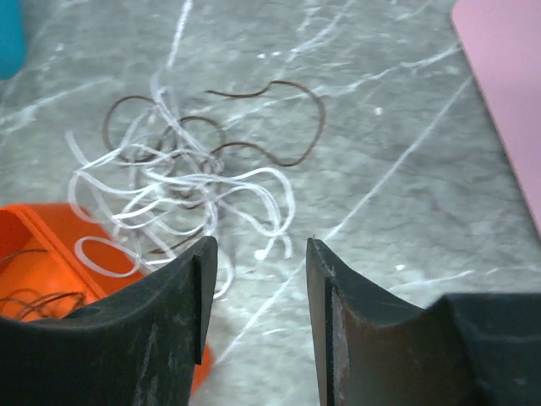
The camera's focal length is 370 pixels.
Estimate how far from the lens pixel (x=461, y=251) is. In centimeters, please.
Roughly 24cm
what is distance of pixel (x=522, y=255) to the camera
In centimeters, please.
Roughly 23cm
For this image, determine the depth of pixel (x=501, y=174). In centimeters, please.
Roughly 24cm
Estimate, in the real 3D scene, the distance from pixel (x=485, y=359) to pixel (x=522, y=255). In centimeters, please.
Roughly 25cm
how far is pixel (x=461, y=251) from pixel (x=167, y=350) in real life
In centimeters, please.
Roughly 22cm
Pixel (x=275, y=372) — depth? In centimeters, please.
Roughly 27cm
